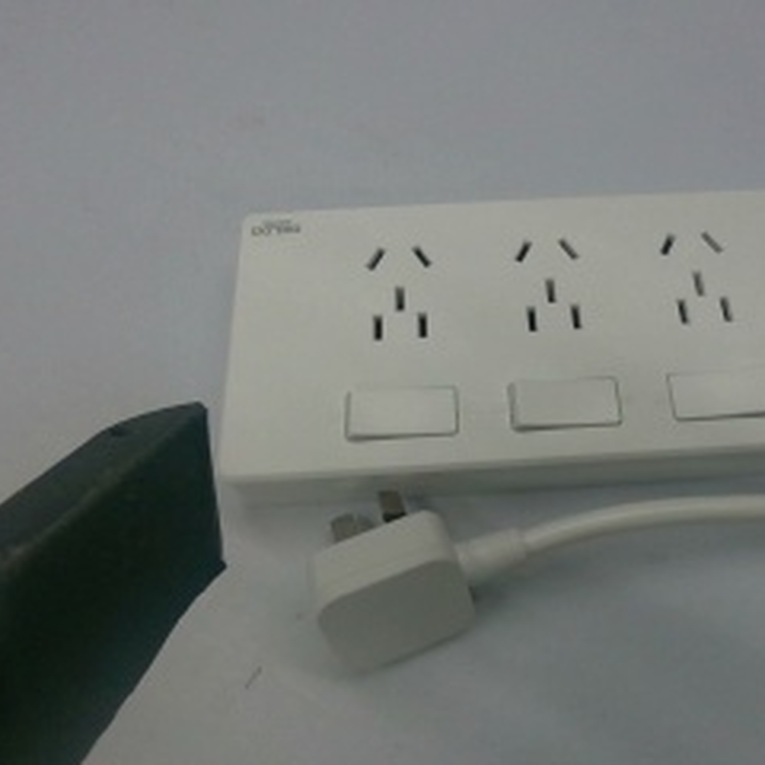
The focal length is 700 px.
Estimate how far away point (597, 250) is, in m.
0.210
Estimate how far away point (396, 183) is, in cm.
25.1
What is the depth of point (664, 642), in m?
0.187
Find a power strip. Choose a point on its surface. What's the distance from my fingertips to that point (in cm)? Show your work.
Where the fingertips would meet: at (541, 422), depth ≈ 11.2 cm
Power strip: at (619, 339), depth ≈ 19.7 cm
Ahead = object depth - fingertip depth = 19.7 - 11.2 = 8.5 cm
Right of the fingertips ≈ 2.9 cm
Down from the fingertips ≈ -1.8 cm
Straight-line distance = sqrt(ahead^2 + right^2 + down^2) = sqrt(8.5^2 + 2.9^2 + (-1.8)^2) = 9.2 cm
